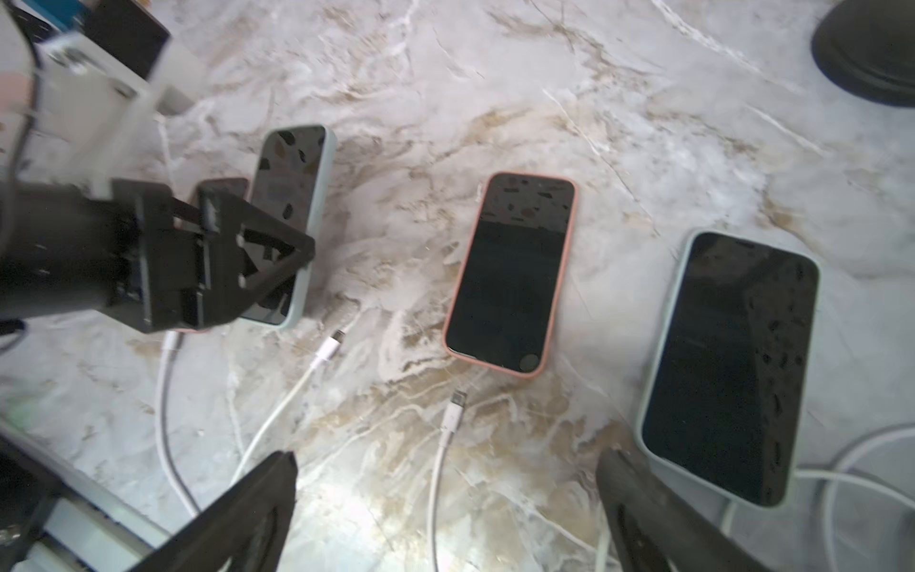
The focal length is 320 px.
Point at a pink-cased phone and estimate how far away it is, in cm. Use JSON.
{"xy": [513, 273], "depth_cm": 23.9}
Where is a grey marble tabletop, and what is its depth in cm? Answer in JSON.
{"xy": [494, 99], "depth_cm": 31.1}
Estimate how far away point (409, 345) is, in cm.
24.5
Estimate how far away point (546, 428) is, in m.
0.209
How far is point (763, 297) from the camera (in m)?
0.200
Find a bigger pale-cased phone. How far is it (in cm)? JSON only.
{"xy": [733, 366], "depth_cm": 19.1}
